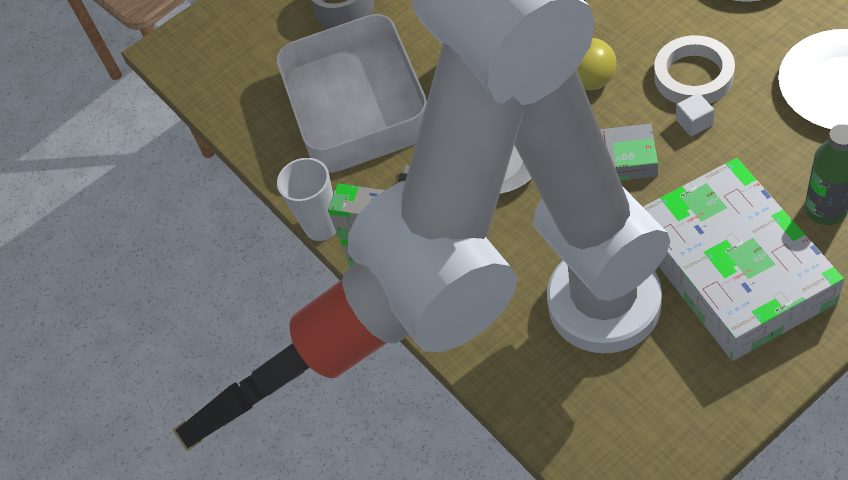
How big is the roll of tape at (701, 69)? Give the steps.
Actual span: about 10.8 cm
Edge pixels: (654, 69), (734, 69)
Apparent span = 734 - 654 = 80 px
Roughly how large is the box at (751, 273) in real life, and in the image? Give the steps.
Actual span: about 22.2 cm
Edge pixels: (683, 185), (793, 327)
Apparent span = sqrt((793 - 683)^2 + (327 - 185)^2) = 180 px
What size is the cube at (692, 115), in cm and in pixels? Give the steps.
Actual span: about 4.6 cm
Edge pixels: (679, 122), (710, 106)
Apparent span = sqrt((710 - 679)^2 + (122 - 106)^2) = 35 px
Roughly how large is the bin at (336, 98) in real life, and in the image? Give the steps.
Actual span: about 18.6 cm
Edge pixels: (294, 113), (414, 72)
Apparent span = sqrt((414 - 294)^2 + (113 - 72)^2) = 127 px
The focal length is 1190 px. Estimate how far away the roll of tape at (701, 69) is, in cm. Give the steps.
Distance = focal length * actual span / apparent span = 1190 * 10.8 / 80 = 160.7 cm
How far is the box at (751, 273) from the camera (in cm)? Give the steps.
Distance = focal length * actual span / apparent span = 1190 * 22.2 / 180 = 146.8 cm
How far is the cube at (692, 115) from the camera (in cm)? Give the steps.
Distance = focal length * actual span / apparent span = 1190 * 4.6 / 35 = 156.4 cm
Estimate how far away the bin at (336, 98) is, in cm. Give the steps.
Distance = focal length * actual span / apparent span = 1190 * 18.6 / 127 = 174.3 cm
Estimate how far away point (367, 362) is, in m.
2.387
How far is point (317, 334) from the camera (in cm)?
106.6
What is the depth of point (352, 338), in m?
1.058
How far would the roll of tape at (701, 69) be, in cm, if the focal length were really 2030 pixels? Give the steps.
Distance = focal length * actual span / apparent span = 2030 * 10.8 / 80 = 274.1 cm
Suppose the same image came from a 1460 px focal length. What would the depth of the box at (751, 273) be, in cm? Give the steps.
Distance = focal length * actual span / apparent span = 1460 * 22.2 / 180 = 180.1 cm
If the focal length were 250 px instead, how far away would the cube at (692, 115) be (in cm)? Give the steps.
Distance = focal length * actual span / apparent span = 250 * 4.6 / 35 = 32.9 cm
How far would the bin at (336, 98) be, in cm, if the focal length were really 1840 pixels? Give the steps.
Distance = focal length * actual span / apparent span = 1840 * 18.6 / 127 = 269.5 cm
